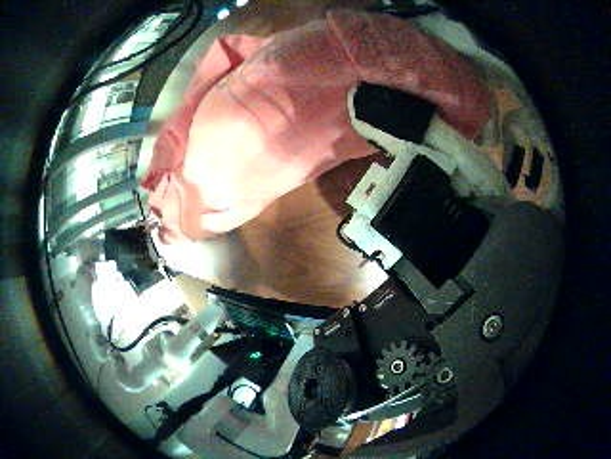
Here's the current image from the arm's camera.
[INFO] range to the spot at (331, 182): 5.1 in
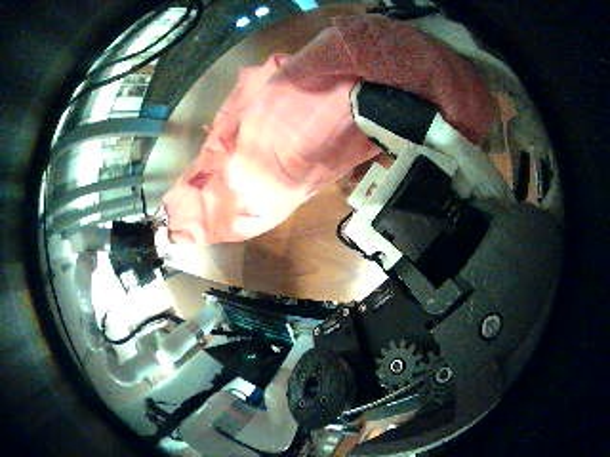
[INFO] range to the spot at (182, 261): 18.2 in
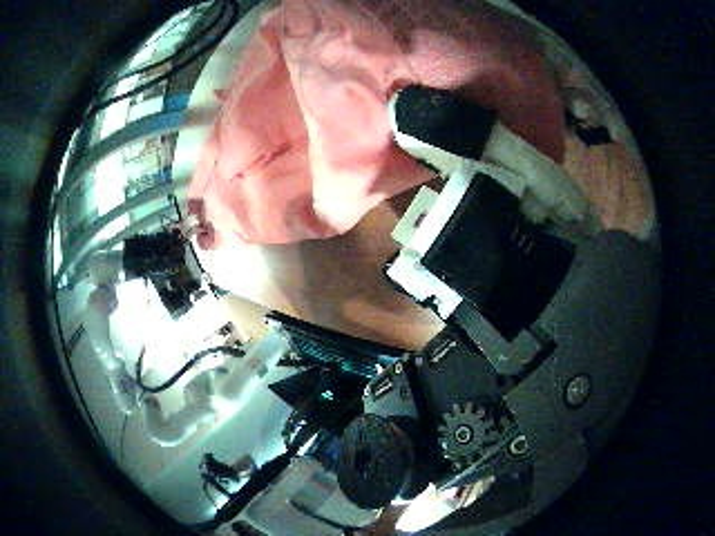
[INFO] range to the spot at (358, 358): 14.3 in
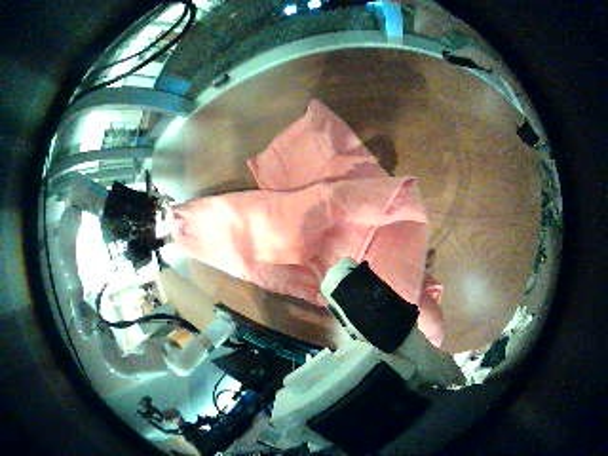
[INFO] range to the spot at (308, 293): 8.8 in
